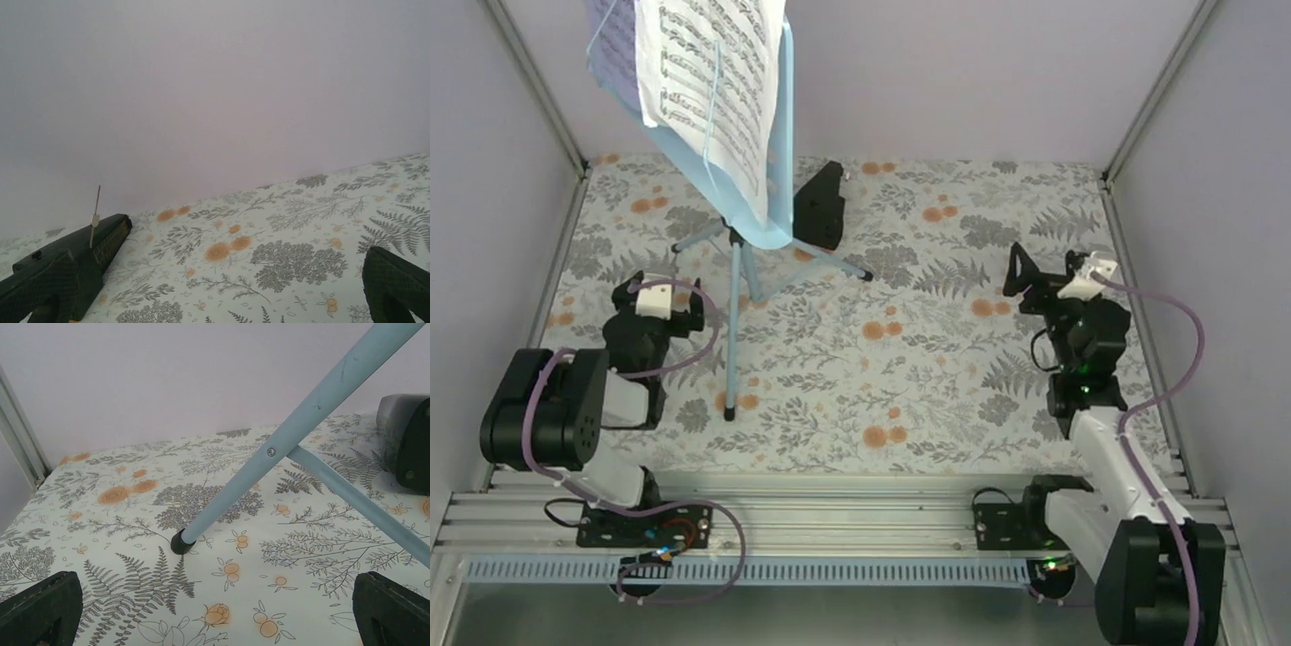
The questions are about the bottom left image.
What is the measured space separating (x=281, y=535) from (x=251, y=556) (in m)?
0.038

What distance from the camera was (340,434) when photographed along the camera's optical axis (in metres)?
0.436

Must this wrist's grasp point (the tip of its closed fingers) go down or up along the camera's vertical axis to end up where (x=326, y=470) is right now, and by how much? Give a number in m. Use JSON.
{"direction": "up", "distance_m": 0.042}

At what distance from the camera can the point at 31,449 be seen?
0.474 m

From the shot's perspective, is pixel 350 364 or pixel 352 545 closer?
pixel 350 364

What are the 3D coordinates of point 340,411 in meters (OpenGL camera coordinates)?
(0.213, 0.123, -0.492)

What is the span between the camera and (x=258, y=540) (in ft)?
0.903

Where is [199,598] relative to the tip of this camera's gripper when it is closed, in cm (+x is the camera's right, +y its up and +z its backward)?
(-1.3, -5.6, -13.5)

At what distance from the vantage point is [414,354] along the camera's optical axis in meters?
0.451

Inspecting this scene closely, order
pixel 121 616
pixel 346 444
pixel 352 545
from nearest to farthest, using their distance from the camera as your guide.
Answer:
pixel 121 616 → pixel 352 545 → pixel 346 444

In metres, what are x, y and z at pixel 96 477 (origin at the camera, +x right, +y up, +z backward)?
(-0.173, 0.009, -0.420)

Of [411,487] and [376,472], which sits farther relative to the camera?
[376,472]

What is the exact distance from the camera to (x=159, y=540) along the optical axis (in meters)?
0.293

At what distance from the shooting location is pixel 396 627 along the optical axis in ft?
0.243

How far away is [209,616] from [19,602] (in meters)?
0.168

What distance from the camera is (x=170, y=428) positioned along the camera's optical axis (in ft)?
1.613

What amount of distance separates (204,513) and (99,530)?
0.157 m

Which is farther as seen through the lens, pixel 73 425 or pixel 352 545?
pixel 73 425

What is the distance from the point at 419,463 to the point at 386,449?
0.058 metres

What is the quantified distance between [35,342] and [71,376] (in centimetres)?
6.1

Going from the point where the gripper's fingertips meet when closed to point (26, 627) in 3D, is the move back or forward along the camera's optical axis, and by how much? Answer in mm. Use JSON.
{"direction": "back", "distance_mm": 26}

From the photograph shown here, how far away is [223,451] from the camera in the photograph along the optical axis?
43.7 centimetres

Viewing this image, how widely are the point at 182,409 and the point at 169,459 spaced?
0.311ft

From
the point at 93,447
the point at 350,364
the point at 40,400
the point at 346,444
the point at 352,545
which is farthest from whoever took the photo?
the point at 93,447

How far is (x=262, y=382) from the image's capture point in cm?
45.9

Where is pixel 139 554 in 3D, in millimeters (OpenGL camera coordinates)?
(-73, -68, -280)

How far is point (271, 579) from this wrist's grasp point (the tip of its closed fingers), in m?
0.154
